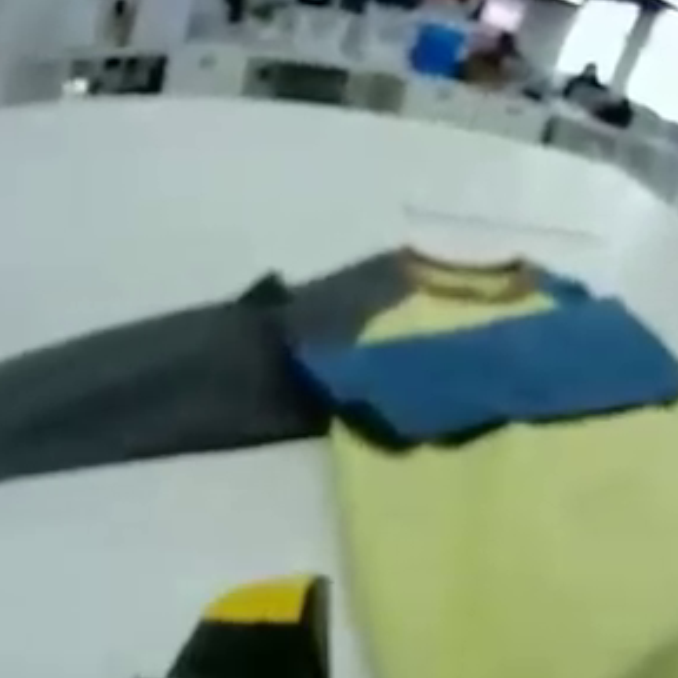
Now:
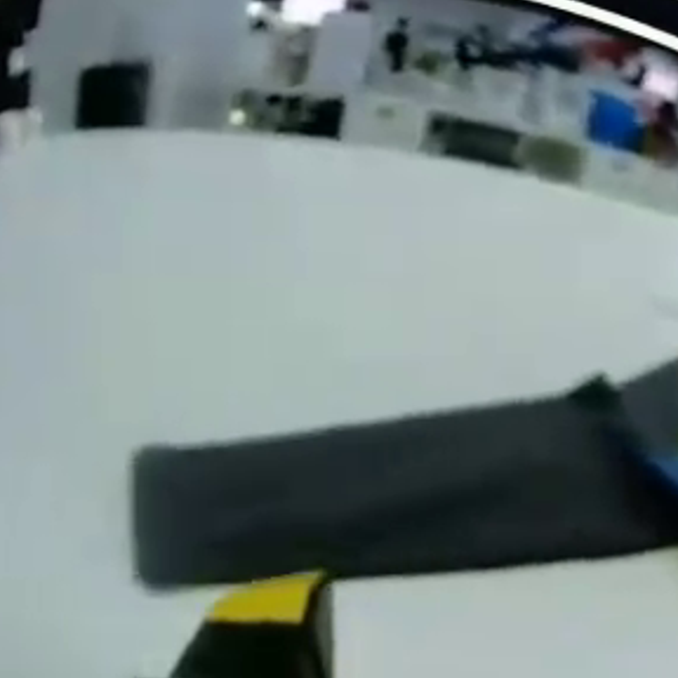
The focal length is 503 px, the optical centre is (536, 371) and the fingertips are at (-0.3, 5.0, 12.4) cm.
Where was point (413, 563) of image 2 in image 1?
[76, 460]
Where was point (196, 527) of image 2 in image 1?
out of view
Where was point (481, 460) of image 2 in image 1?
[140, 363]
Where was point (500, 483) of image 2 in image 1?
[152, 383]
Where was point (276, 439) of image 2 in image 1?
out of view
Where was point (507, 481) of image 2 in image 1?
[158, 381]
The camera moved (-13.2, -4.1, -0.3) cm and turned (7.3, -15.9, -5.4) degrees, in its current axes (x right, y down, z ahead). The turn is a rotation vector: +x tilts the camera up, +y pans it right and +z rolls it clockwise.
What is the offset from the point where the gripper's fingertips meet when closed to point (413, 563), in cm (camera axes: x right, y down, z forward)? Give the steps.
Same point in image 1: (76, 460)
Lens distortion: too large to triangulate
Estimated depth ~ 21.8 cm
Right of the camera ~ -5.8 cm
Down from the camera ~ 9.0 cm
Offset = (right, down, depth) - fingertips = (-5.8, 9.0, 21.8) - (-0.3, 5.0, 12.4) = (-5.5, 4.0, 9.4) cm
Would the fingertips close on that exact spot? no
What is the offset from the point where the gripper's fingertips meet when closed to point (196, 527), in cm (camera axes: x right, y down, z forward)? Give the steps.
Same point in image 1: out of view, so can't triangulate
Estimated depth ~ 18.9 cm
Right of the camera ~ -16.1 cm
Down from the camera ~ 7.4 cm
Offset = (right, down, depth) - fingertips = (-16.1, 7.4, 18.9) - (-0.3, 5.0, 12.4) = (-15.8, 2.4, 6.5) cm
Would the fingertips close on that exact spot? no
